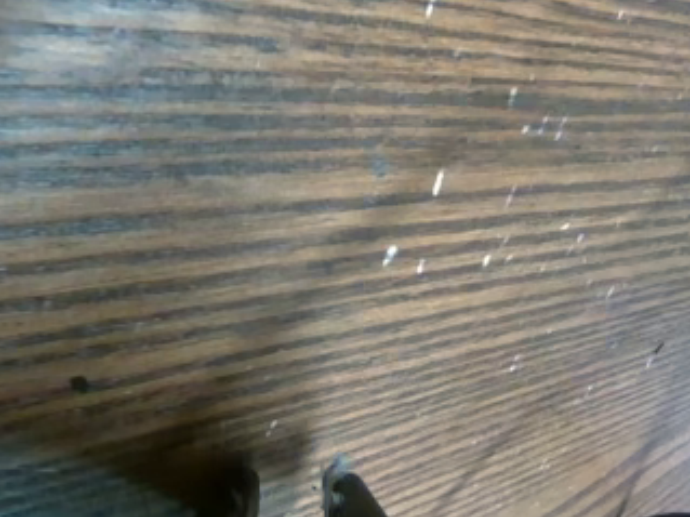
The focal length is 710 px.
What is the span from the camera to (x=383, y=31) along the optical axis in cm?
7.2

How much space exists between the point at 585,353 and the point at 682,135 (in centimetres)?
4.4

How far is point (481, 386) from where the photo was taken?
0.120m

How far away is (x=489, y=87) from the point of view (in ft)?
0.281

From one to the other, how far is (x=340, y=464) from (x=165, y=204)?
56 millimetres

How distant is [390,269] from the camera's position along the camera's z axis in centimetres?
9.1

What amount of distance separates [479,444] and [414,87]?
76 millimetres

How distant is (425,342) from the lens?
0.340ft

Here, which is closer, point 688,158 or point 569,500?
point 688,158

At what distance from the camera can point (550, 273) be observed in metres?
0.116

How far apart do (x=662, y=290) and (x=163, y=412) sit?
0.355 ft

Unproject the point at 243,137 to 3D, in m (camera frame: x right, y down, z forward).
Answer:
(-0.010, -0.012, 0.068)

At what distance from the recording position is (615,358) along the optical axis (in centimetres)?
14.8

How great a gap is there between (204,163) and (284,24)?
0.015 m

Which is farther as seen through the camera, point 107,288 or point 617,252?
point 617,252

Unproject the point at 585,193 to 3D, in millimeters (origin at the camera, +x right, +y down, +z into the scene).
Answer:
(37, -10, 110)

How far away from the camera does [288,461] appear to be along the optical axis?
0.320ft

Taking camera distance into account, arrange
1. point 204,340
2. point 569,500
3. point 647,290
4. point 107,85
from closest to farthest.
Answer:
point 107,85 → point 204,340 → point 647,290 → point 569,500

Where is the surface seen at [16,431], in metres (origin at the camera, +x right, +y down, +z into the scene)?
(-0.033, 0.017, 0.068)

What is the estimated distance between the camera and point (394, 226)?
0.286ft

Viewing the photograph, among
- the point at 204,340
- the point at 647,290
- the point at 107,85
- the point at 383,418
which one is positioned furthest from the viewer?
the point at 647,290

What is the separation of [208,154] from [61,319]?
21 millimetres

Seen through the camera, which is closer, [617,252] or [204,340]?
[204,340]
